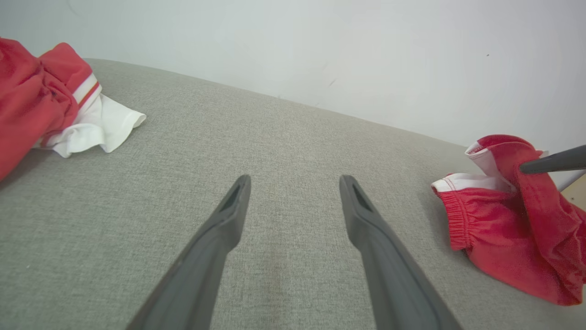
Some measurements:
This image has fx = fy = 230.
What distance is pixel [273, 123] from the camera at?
~30.2 cm
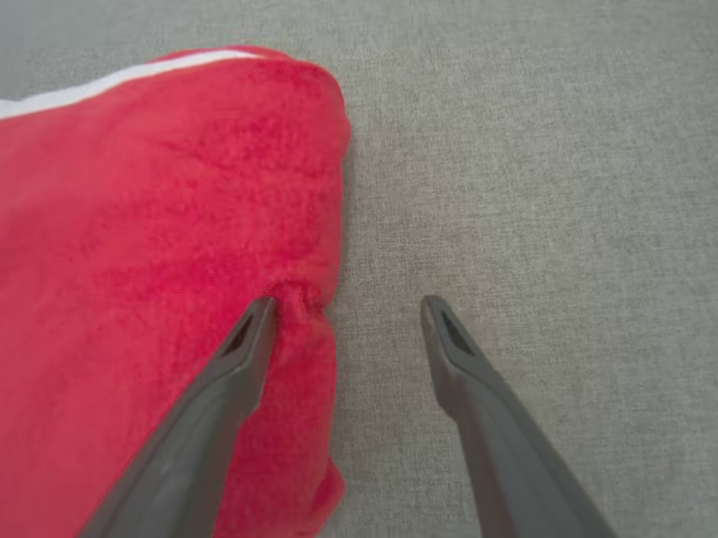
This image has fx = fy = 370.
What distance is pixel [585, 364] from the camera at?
~11.8 cm
